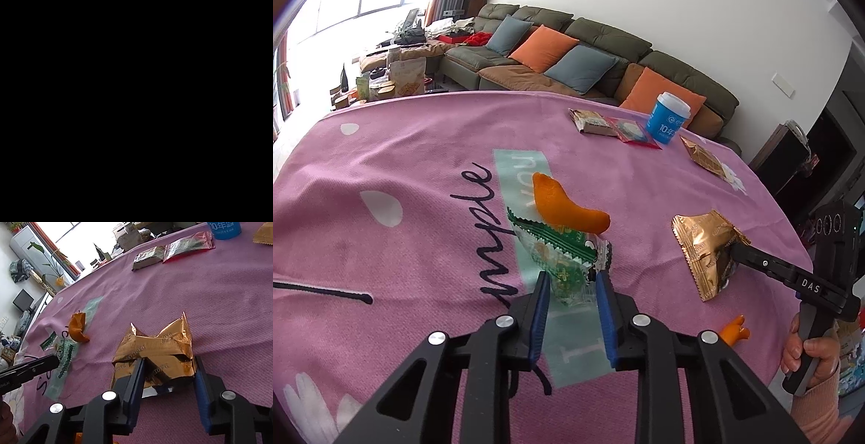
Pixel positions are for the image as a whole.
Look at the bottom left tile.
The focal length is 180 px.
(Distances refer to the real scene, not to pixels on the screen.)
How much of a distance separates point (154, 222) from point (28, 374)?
2355mm

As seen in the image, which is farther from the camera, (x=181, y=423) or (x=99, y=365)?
(x=99, y=365)

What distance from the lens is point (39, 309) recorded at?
2.39 meters

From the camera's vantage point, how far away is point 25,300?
2.50 metres

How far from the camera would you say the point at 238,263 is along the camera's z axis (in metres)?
0.16

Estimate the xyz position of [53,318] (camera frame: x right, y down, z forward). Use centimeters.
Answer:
(-19.5, -3.0, 38.0)

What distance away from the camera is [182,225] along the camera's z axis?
1729 mm

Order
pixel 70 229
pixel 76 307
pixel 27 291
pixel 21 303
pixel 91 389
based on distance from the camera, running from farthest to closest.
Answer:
1. pixel 70 229
2. pixel 27 291
3. pixel 21 303
4. pixel 76 307
5. pixel 91 389

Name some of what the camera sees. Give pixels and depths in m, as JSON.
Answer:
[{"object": "crumpled gold wrapper", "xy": [157, 350], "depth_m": 0.114}, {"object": "brown wrapper", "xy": [147, 258], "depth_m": 0.272}, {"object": "red-edged wrapper", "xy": [189, 244], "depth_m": 0.238}, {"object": "green wrapper", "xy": [65, 353], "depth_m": 0.257}]

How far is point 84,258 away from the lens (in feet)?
13.23

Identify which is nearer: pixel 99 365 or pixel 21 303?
pixel 99 365

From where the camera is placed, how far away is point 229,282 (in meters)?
0.15

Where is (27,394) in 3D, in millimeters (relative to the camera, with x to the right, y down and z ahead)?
(-202, 113, 264)

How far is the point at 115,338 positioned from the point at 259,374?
15.6 cm

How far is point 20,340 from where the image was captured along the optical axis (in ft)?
6.27

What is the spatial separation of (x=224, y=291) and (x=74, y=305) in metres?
0.30

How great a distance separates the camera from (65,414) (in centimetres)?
7.1

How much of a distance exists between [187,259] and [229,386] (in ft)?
0.61
